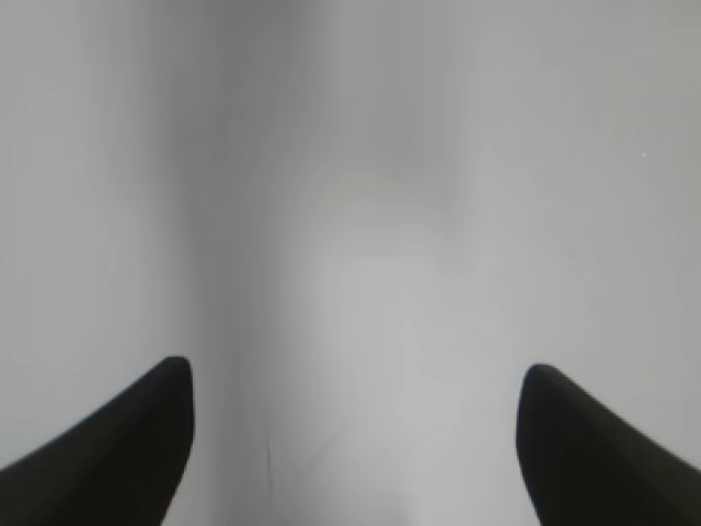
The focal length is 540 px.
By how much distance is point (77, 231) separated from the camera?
27.3cm

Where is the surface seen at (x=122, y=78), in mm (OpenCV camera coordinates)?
(-111, -81, 265)

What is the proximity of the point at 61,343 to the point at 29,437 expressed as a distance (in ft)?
0.180

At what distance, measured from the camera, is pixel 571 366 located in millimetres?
275

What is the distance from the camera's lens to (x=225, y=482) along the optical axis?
0.939ft

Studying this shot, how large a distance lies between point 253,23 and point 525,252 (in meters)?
0.173

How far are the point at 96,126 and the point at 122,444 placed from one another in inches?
8.68

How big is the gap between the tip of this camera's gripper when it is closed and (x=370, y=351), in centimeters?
15.8

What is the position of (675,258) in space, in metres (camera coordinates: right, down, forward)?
(0.160, 0.006, 0.268)

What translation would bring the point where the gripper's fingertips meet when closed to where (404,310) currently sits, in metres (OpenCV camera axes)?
(0.025, 0.002, 0.154)

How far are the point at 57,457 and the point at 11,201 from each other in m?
0.237

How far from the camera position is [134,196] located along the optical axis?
27.1 cm

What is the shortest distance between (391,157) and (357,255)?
0.052 m

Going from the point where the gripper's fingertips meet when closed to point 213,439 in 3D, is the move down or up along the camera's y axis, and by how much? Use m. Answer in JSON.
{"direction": "down", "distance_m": 0.070}

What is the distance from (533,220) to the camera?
268 millimetres

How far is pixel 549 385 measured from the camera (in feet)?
0.348

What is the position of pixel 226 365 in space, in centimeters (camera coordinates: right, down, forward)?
(-6.4, 6.2, 28.0)

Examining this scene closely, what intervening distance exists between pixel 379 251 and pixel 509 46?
0.116 m

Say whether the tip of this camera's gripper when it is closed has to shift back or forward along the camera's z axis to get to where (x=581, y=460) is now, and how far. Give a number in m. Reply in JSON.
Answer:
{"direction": "back", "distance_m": 0.028}

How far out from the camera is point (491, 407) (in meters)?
0.279

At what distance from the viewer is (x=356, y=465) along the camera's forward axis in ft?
0.930

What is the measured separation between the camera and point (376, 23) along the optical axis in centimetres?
25.9
